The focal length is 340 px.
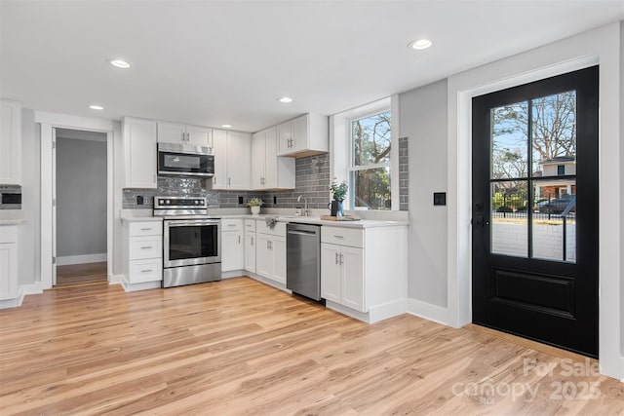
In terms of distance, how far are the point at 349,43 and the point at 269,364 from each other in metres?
2.31

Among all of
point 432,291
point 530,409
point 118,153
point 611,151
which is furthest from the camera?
point 118,153

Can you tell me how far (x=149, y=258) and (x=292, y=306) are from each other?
205 cm

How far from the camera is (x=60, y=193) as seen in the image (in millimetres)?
6105

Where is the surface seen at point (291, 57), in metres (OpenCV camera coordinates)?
(-0.16, -1.18, 2.68)

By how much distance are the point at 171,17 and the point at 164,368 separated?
2.24m

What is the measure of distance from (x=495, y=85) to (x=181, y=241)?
3981 millimetres

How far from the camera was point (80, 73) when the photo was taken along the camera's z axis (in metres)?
2.98

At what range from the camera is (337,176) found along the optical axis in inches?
172

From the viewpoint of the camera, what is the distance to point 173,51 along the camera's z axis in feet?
8.35

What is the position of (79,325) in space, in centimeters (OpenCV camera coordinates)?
(-208, 106, 306)

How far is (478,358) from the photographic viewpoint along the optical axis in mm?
2410

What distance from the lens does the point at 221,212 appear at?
5.55 metres

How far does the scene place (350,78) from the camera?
3.12 meters

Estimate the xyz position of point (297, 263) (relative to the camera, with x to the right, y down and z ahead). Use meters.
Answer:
(-0.16, 0.64, 3.91)

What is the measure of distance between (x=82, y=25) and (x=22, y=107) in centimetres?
274

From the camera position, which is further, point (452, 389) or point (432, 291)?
point (432, 291)

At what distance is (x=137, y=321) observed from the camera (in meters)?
3.20

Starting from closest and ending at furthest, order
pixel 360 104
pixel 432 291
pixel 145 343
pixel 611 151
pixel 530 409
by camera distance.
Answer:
pixel 530 409
pixel 611 151
pixel 145 343
pixel 432 291
pixel 360 104

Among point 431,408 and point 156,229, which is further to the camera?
point 156,229

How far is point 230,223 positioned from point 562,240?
12.8 ft

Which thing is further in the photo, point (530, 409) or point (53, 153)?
point (53, 153)

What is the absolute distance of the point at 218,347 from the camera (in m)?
2.60
